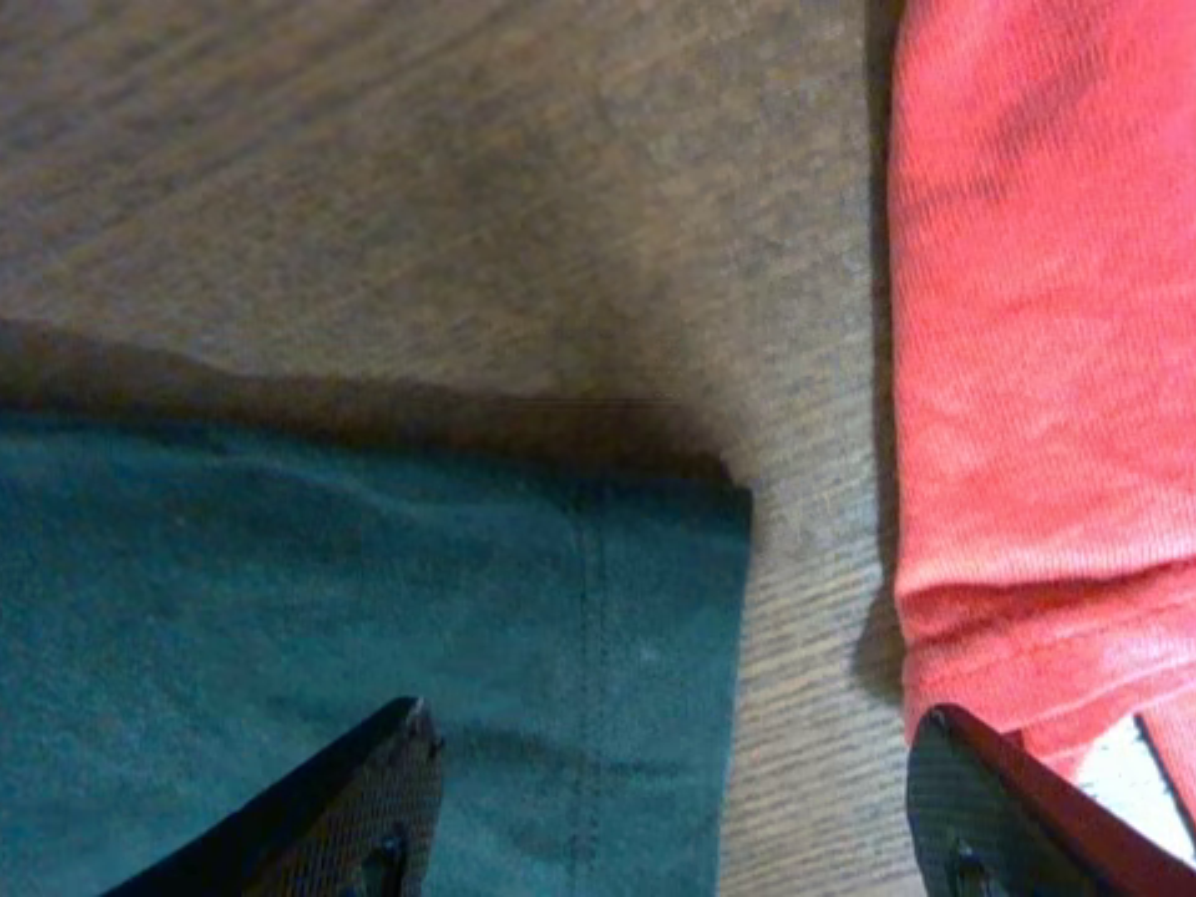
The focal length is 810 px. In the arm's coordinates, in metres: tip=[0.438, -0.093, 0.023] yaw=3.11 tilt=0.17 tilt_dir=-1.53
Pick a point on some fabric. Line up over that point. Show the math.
Fabric: pixel (173, 589)
Where the gripper would land: (675, 630)
Gap right in the picture ~ -0.077 m
Gap up in the picture ~ 0.005 m
Picture right, in the arm's axes = (cos(yaw), sin(yaw)) = (cos(3.11), sin(3.11)) = (-1.000, 0.032)
Picture up, in the arm's axes = (-sin(yaw), cos(yaw)) = (-0.032, -1.000)
Move = gap right * picture right + gap up * picture up = -0.077 * (-1.000, 0.032) + 0.005 * (-0.032, -1.000) = (0.077, -0.007) m
New position = tip + move = (0.438, -0.093) + (0.077, -0.007) = (0.515, -0.100) m
Length of the move = sqrt(0.077**2 + (-0.007)**2) = 0.077 m
Lined up before moving (within 0.02 m)? 0.077 >= 0.02, so no
